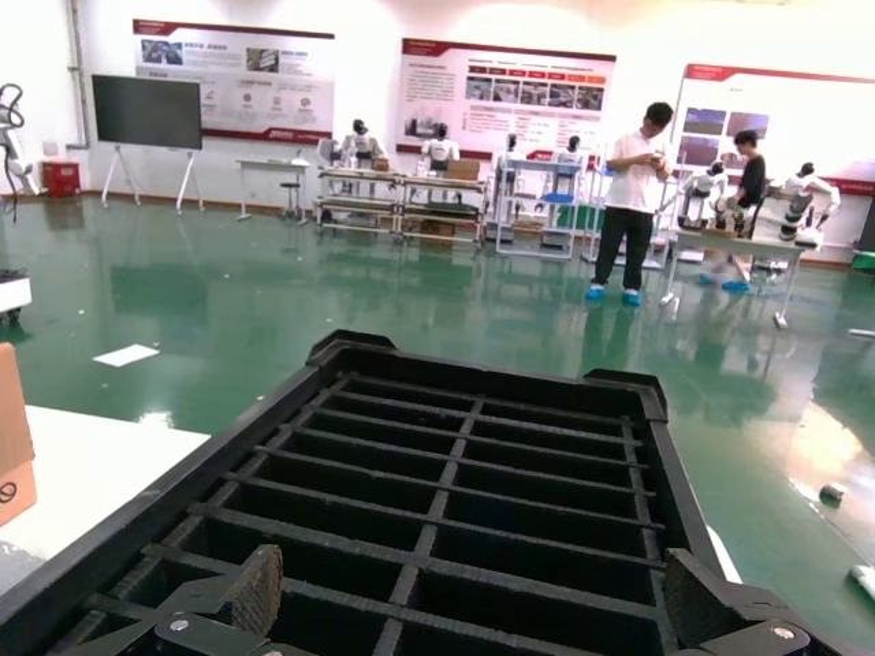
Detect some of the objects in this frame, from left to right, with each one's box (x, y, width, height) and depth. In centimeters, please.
cardboard box: [0, 343, 37, 183], 49.7 cm
black divided crate: [0, 335, 719, 321], 38.6 cm
red box: [42, 161, 39, 37], 638.8 cm
black display screen: [93, 75, 109, 75], 632.0 cm
wall poster board: [133, 19, 202, 126], 650.1 cm
black stool: [280, 182, 24, 41], 686.4 cm
metal workbench: [316, 168, 87, 67], 638.4 cm
white humanoid robot: [340, 119, 46, 78], 636.4 cm
wall poster board: [396, 38, 221, 121], 638.0 cm
metal workbench: [399, 176, 88, 73], 631.8 cm
white humanoid robot: [417, 123, 44, 55], 633.0 cm
cardboard box: [420, 220, 35, 26], 644.4 cm
cardboard box: [447, 160, 33, 22], 624.9 cm
white humanoid robot: [492, 134, 30, 87], 610.9 cm
white humanoid robot: [535, 135, 53, 77], 604.2 cm
wall poster board: [673, 64, 202, 131], 572.0 cm
white humanoid robot: [771, 163, 70, 86], 442.6 cm

